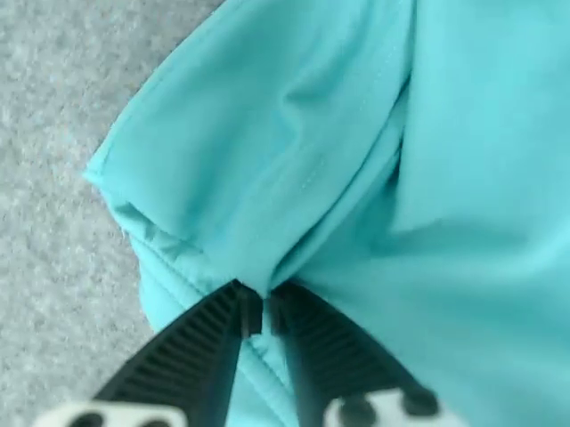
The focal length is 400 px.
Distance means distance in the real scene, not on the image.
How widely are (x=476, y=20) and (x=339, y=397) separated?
0.380 feet

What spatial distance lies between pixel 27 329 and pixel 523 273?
0.689 ft

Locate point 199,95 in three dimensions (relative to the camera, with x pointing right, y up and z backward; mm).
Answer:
(-28, 40, -134)

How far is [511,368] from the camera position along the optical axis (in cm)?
13.9

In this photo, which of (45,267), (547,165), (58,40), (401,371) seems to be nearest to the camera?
(401,371)

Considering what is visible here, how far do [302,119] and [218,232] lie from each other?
4.9cm

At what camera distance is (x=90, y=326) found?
182 mm

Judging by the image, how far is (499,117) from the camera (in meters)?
0.130

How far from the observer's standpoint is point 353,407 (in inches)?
2.91

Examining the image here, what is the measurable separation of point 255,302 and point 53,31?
13.4 cm

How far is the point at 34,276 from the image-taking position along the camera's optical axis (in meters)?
0.183

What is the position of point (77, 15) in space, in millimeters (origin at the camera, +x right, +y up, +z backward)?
(-80, 77, -156)

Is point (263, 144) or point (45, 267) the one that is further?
point (45, 267)

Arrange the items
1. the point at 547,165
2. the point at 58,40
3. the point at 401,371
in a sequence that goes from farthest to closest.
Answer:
the point at 58,40, the point at 547,165, the point at 401,371

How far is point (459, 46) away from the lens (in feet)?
0.411

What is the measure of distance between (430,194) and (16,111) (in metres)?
0.169

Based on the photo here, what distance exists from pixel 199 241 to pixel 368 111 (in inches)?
2.91

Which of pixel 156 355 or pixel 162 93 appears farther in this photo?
pixel 162 93

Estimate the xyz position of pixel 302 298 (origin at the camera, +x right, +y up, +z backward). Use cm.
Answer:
(0.6, -2.5, -12.1)

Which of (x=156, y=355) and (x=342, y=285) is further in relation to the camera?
(x=342, y=285)

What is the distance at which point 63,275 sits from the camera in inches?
7.08

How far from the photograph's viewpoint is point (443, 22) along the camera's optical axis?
0.407 ft

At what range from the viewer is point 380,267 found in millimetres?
140
